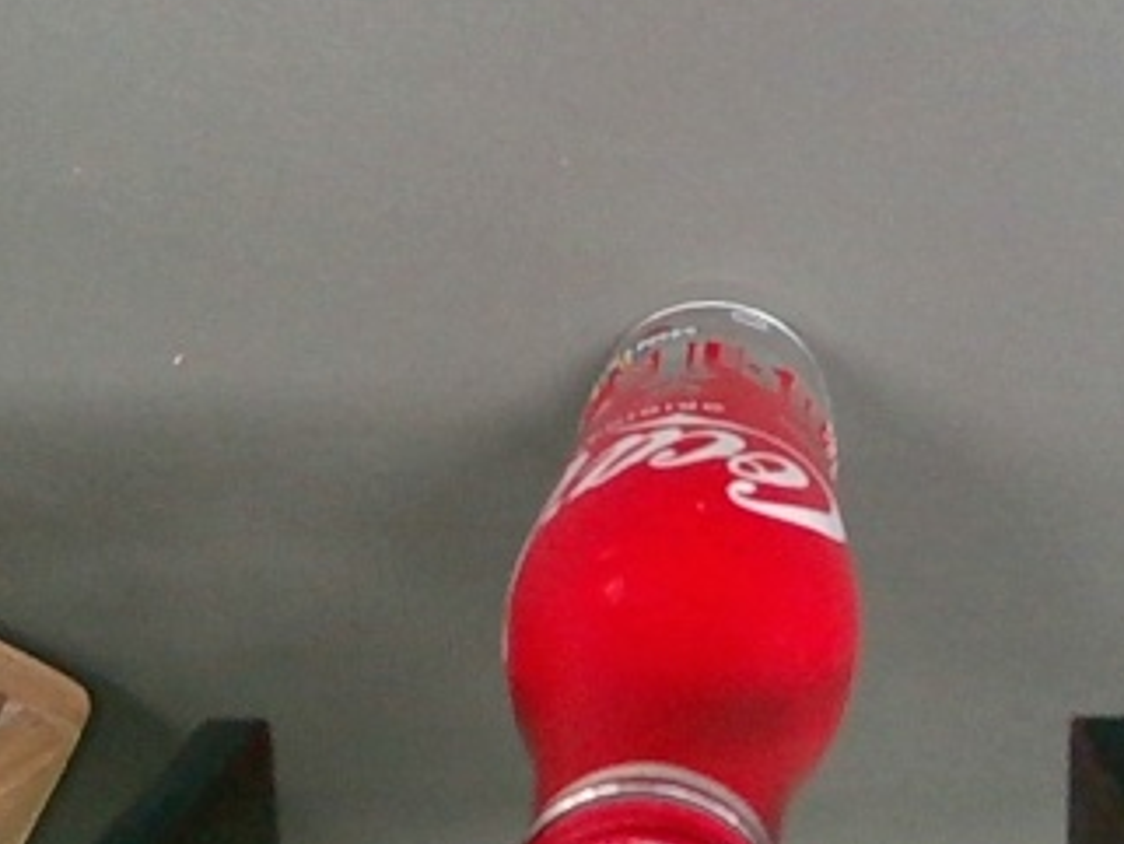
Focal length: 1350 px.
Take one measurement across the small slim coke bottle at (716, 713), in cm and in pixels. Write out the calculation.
Real size ~ 4.2 cm
Endpoints: (513, 705), (842, 718)
Apparent size = sqrt((842 - 513)**2 + (718 - 705)**2) = 329 px
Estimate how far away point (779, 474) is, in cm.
19.7
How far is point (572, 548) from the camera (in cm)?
18.1
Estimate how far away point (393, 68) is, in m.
0.290
